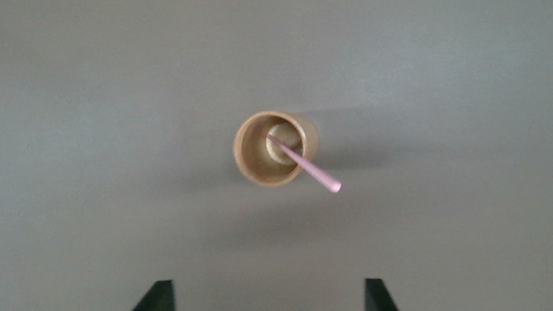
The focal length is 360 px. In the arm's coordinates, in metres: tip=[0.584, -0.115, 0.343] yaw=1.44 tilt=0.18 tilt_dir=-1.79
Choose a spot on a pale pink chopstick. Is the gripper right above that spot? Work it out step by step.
Pale pink chopstick: at (326, 180)
Where the gripper would land: (327, 176)
Offset right in the picture ~ 0.013 m
Offset up in the picture ~ 0.025 m
Picture right, in the arm's axes = (cos(yaw), sin(yaw)) = (cos(1.44), sin(1.44)) = (0.130, 0.991)
Picture up, in the arm's axes = (-sin(yaw), cos(yaw)) = (-0.991, 0.130)
Move = offset right * picture right + offset up * picture up = 0.013 * (0.130, 0.991) + 0.025 * (-0.991, 0.130) = (-0.023, 0.016) m
New position = tip + move = (0.584, -0.115) + (-0.023, 0.016) = (0.561, -0.099) m
Length of the move = sqrt((-0.023)**2 + 0.016**2) = 0.028 m
Lined up (within 0.02 m)? 0.028 >= 0.02, so no
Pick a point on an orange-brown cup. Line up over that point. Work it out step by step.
Orange-brown cup: at (260, 160)
Where the gripper would land: (327, 176)
Offset right in the picture ~ -0.086 m
Offset up in the picture ~ 0.027 m
Picture right, in the arm's axes = (cos(yaw), sin(yaw)) = (cos(1.44), sin(1.44)) = (0.130, 0.991)
Picture up, in the arm's axes = (-sin(yaw), cos(yaw)) = (-0.991, 0.130)
Move = offset right * picture right + offset up * picture up = -0.086 * (0.130, 0.991) + 0.027 * (-0.991, 0.130) = (-0.038, -0.082) m
New position = tip + move = (0.584, -0.115) + (-0.038, -0.082) = (0.546, -0.197) m
Length of the move = sqrt((-0.038)**2 + (-0.082)**2) = 0.090 m
Already lined up (within 0.02 m)? 0.090 >= 0.02, so no
